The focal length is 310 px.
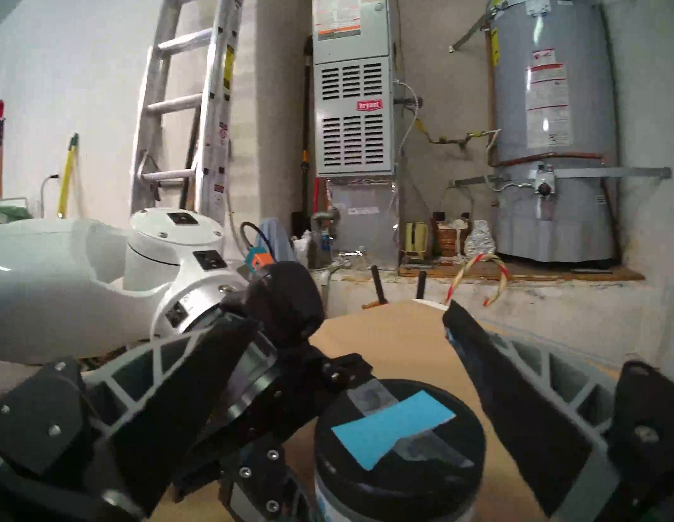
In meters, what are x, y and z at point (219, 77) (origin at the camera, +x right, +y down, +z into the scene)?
(-0.476, -0.734, 1.134)

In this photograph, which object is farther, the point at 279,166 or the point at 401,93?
the point at 279,166

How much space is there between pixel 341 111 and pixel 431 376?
128.6cm

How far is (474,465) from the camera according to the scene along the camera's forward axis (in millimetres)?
103

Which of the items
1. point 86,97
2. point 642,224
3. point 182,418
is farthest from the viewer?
point 86,97

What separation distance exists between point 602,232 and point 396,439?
1662mm

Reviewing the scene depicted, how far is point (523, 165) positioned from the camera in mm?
1330

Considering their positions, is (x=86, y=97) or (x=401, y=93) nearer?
(x=401, y=93)

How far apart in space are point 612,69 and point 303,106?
1744 mm

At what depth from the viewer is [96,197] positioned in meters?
1.824

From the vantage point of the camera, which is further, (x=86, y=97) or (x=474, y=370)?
(x=86, y=97)

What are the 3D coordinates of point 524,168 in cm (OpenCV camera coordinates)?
(88.4, -43.1, 132.6)

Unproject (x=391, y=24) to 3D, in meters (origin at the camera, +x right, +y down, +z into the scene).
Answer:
(0.245, -1.071, 1.234)

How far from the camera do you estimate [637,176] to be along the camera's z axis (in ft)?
3.389

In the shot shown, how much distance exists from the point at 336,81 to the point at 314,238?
2.491 ft

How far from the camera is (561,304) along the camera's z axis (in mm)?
1203

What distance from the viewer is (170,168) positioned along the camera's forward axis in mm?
1553

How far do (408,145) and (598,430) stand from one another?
2.061m

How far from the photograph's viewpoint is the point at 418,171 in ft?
6.318

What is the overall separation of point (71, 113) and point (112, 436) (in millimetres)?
2749

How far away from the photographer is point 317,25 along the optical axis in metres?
1.246

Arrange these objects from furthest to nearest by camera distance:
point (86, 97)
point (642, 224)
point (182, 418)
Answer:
point (86, 97) > point (642, 224) > point (182, 418)

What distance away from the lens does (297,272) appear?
0.538ft
